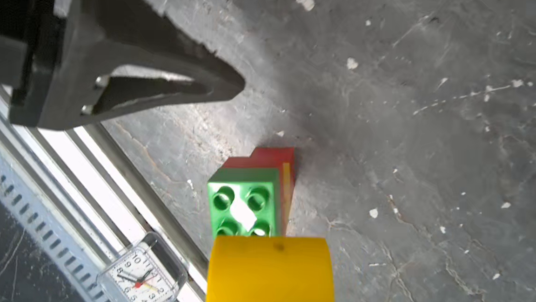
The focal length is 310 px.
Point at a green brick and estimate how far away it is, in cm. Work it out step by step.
Pixel: (243, 190)
Endpoints: (209, 203), (280, 201)
Apparent size = √((280 − 209)² + (203 − 201)²) = 71 px
Actual size ≈ 3.3 cm
Distance from the camera = focal length × actual size / apparent size = 310 × 3.3 / 71 = 14.4 cm
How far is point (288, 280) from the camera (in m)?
0.083
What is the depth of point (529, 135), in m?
0.225
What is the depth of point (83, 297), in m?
0.330
